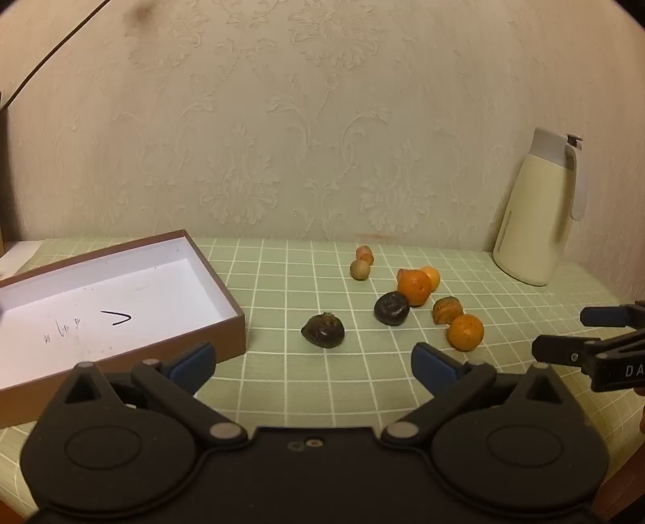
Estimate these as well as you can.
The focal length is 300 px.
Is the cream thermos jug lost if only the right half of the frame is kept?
no
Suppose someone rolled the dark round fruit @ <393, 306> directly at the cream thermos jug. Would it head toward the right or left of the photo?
right
